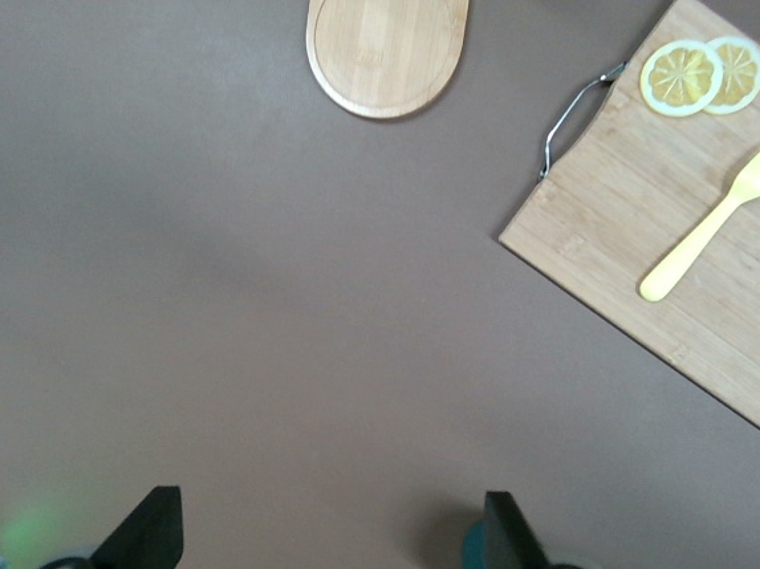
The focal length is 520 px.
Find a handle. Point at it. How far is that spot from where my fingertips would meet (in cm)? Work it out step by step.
Where the fingertips would meet: at (334, 518), depth ≈ 16.4 cm
Handle: at (667, 272), depth ≈ 43.2 cm
Forward = object depth - fingertip depth = 43.2 - 16.4 = 26.8 cm
Right of the fingertips ≈ 26.6 cm
Down from the fingertips ≈ -10.6 cm
Distance = √(forward² + right² + down²) = √(26.8² + 26.6² + (-10.6)²) = 39.2 cm
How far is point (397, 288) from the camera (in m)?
0.484
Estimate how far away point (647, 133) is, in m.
0.425
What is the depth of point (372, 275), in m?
0.485
